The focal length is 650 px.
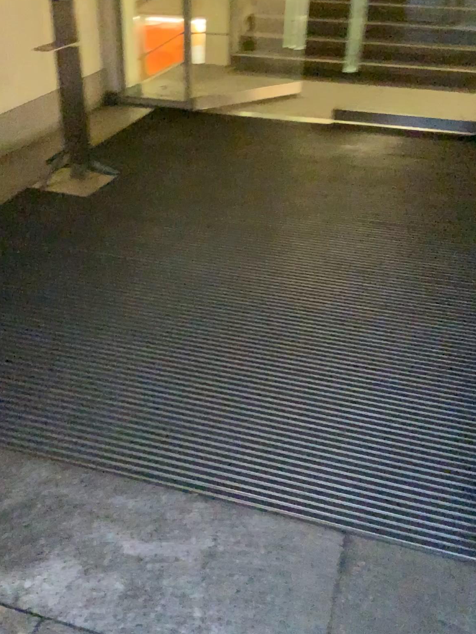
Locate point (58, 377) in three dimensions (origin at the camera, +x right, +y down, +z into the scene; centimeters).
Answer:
(-67, 22, 241)

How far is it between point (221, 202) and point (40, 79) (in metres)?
1.83

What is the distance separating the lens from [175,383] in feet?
7.93

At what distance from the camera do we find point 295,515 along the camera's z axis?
1.90 meters

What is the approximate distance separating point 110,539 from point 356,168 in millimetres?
3376

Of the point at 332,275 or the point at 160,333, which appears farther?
the point at 332,275

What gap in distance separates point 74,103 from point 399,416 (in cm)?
292

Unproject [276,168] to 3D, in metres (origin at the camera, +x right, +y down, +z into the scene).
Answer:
(0.27, -1.02, 4.46)

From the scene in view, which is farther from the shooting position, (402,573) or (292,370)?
(292,370)

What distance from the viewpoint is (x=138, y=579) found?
1.69 metres

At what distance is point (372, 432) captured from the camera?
2222mm

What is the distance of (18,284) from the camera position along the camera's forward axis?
2983mm

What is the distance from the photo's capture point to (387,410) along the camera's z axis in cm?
232

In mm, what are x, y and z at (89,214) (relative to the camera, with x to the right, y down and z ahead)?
(-848, -588, 3692)

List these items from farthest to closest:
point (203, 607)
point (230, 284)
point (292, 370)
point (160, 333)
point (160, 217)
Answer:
point (160, 217), point (230, 284), point (160, 333), point (292, 370), point (203, 607)

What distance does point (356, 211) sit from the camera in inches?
152

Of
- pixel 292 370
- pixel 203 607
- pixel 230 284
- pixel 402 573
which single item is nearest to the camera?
pixel 203 607

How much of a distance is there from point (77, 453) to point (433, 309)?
1.69m

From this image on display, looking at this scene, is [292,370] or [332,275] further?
[332,275]

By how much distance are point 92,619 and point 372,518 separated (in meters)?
0.81

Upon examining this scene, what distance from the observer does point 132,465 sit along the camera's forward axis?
6.68ft

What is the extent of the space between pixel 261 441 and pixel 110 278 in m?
1.27

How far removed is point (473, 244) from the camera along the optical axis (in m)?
3.51
